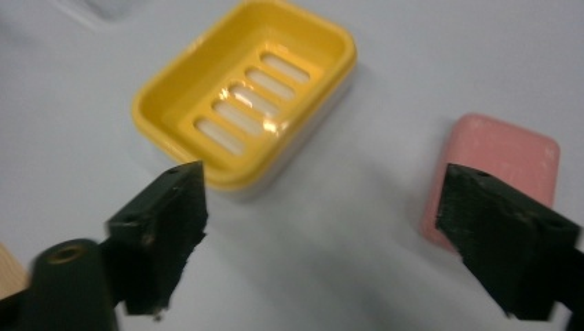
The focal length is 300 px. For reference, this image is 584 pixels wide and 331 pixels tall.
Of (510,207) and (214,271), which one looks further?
(214,271)

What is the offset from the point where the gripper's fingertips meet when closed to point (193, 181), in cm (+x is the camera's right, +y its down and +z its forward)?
(-3.7, -0.2, -2.7)

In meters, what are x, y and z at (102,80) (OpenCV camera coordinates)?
(-0.147, -0.066, 0.232)

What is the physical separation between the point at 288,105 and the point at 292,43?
5.0 cm

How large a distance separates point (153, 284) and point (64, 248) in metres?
0.020

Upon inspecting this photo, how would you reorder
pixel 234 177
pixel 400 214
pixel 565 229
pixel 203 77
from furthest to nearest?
pixel 203 77, pixel 400 214, pixel 234 177, pixel 565 229

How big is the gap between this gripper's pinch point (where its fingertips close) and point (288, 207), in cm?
7.4

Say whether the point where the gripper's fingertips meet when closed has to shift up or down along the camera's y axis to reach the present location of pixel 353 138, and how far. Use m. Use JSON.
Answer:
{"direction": "up", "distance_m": 0.024}

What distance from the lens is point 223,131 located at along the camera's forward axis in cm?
19.4

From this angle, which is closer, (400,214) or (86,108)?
(400,214)

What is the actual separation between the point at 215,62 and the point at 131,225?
0.549 ft

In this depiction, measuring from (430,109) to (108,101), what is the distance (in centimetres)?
23.5

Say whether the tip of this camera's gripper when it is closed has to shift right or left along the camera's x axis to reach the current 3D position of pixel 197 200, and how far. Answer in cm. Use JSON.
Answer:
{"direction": "left", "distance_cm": 3.6}

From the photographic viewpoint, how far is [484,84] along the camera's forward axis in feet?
0.702

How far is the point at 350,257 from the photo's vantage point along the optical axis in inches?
6.68

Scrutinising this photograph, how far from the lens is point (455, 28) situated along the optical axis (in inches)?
9.35

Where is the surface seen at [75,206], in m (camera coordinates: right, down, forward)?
(-0.139, 0.026, 0.190)

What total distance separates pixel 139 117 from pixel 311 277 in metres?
0.134

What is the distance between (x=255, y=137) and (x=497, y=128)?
0.461 ft

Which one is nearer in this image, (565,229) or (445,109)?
(565,229)

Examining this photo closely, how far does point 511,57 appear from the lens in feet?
0.732

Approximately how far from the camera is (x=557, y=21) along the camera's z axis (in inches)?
9.29

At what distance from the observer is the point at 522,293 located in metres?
0.067

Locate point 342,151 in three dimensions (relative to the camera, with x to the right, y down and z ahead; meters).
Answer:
(0.033, -0.009, 0.197)

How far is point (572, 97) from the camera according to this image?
20.7 centimetres

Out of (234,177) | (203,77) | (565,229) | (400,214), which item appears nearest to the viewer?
(565,229)

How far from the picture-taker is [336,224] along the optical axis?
17.7cm
